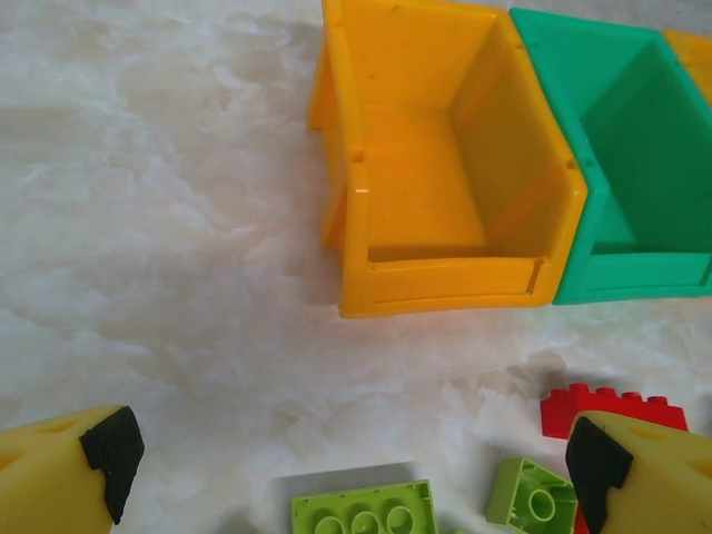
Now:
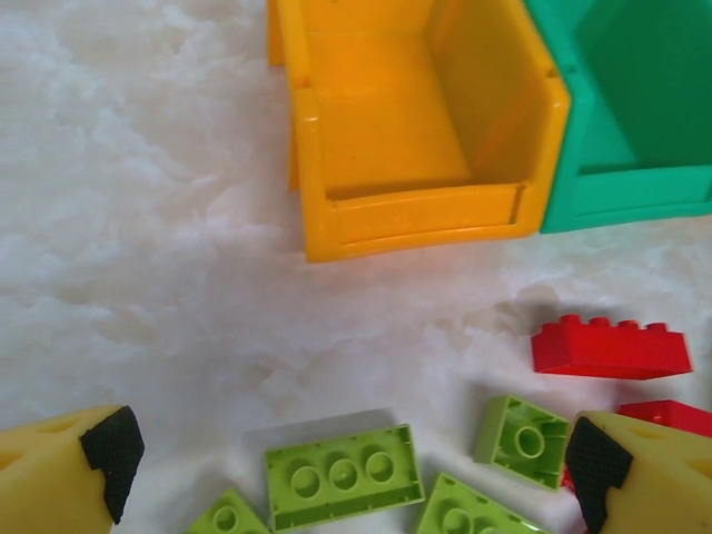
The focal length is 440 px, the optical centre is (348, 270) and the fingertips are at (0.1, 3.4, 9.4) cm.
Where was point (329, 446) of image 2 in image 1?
[353, 498]
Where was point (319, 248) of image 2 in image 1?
[355, 305]
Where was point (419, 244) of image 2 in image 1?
[444, 307]
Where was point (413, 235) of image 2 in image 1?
[439, 298]
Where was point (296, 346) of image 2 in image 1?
[321, 396]
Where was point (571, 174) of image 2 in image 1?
[584, 253]
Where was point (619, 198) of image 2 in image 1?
[624, 278]
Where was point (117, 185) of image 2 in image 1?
[162, 228]
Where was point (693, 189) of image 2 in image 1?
[691, 274]
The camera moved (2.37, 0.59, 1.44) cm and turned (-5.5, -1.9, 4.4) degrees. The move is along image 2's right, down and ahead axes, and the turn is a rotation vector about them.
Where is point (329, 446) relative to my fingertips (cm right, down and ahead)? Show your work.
Match in image 1: (353, 498)
Lens distortion: small
Without the rotation = (353, 498) rotated by (5.5, 1.9, -4.4) degrees = (382, 446)
Disparity in x = 382 - 329 = 53 px
Pixels from centre = 382 - 348 = 34 px
Depth = (focal length * move right - pixels from centre * move ahead) / disparity = (440 * 2.37 - 34 * 1.44) / 53 = (1042.8 - 48.96) / 53 = 993.84 / 53 = 18.8 cm
Right of the camera = (x - centre x) * depth / focal length = (329 - 348) * 18.8 / 440 = -0.8 cm
Down from the camera = (y - centre y) * depth / focal length = (446 - 270) * 18.8 / 440 = 7.5 cm
Offset = (right, down, depth) - fingertips = (-0.8, 7.5, 18.8) - (0.1, 3.4, 9.4) = (-0.9, 4.1, 9.4) cm
Between the fingers? no
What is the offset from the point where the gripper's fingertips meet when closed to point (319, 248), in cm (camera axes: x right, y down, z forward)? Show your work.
Match in image 1: (355, 305)
Lens distortion: small
Without the rotation = (355, 305) rotated by (5.5, 1.9, -4.4) degrees = (371, 262)
Disparity in x = 371 - 319 = 52 px
Pixels from centre = 371 - 348 = 23 px
Depth = (focal length * move right - pixels from centre * move ahead) / disparity = (440 * 2.37 - 23 * 1.44) / 52 = (1042.8 - 33.12) / 52 = 1009.68 / 52 = 19.4 cm
Right of the camera = (x - centre x) * depth / focal length = (319 - 348) * 19.4 / 440 = -1.3 cm
Down from the camera = (y - centre y) * depth / focal length = (248 - 270) * 19.4 / 440 = -1.0 cm
Offset = (right, down, depth) - fingertips = (-1.3, -1.0, 19.4) - (0.1, 3.4, 9.4) = (-1.4, -4.4, 10.0) cm
Between the fingers? no
